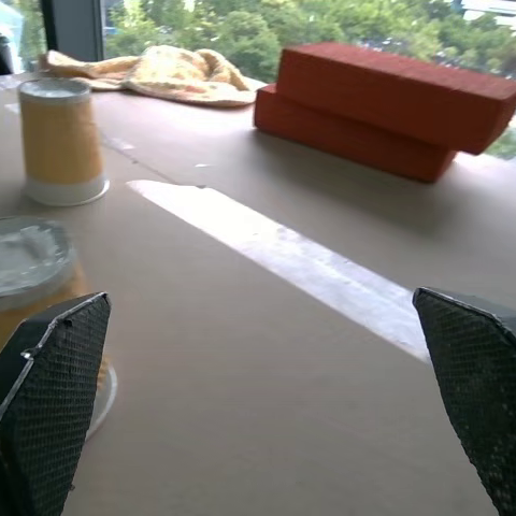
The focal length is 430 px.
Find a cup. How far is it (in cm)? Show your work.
Position in the image: (62, 161)
Opposite edges: (23, 144), (98, 139)
Span in the image = √((98 - 23)² + (144 - 139)²) = 75 px
Real span ≈ 5.8 cm
Distance from the camera = focal length × real span / span in the image = 430 × 5.8 / 75 = 33.3 cm
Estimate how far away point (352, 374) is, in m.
0.221
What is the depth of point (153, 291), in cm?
26.2
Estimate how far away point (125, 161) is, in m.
0.422
